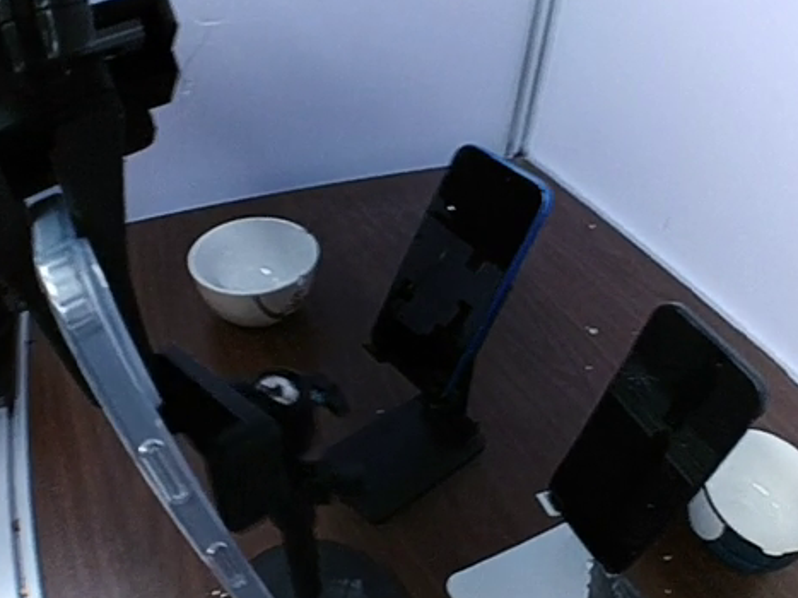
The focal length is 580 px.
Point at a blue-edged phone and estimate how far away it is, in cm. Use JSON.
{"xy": [487, 209], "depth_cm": 32.6}
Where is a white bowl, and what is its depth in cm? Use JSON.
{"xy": [252, 265], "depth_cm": 53.0}
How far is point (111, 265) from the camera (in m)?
0.130
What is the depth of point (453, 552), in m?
0.368
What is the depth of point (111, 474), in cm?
36.0
